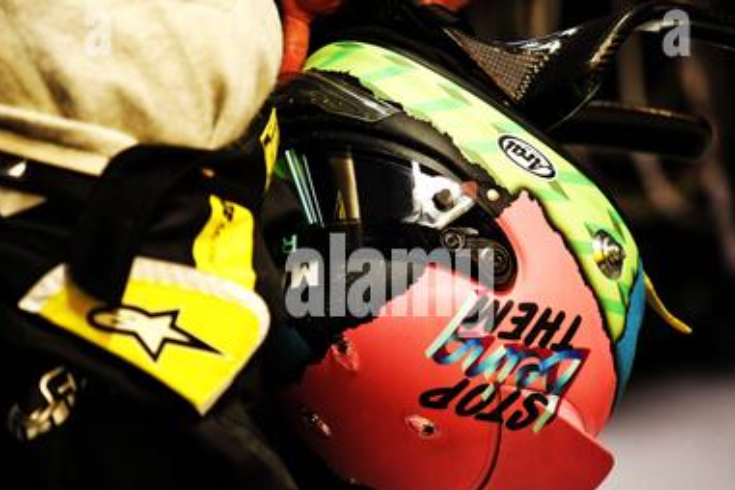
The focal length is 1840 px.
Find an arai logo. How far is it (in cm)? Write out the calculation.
Pixel: (527, 157)
Opposite edges: (500, 137), (554, 176)
Size in pixels = sqrt((554 - 500)^2 + (176 - 137)^2) = 67 px
Physical size ≈ 4.1 cm
Distance = focal length * physical size / size in pixels = 1840 * 4.1 / 67 = 112.6 cm
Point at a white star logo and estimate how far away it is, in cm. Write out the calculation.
Pixel: (147, 328)
Opposite edges: (89, 313), (218, 352)
Size in pixels = sqrt((218 - 89)^2 + (352 - 313)^2) = 135 px
Physical size ≈ 7.4 cm
Distance = focal length * physical size / size in pixels = 1840 * 7.4 / 135 = 100.9 cm
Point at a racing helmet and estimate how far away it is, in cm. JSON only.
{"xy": [452, 325], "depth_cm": 109.4}
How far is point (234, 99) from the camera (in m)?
1.046
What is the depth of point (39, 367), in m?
1.028
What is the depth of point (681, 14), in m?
1.203
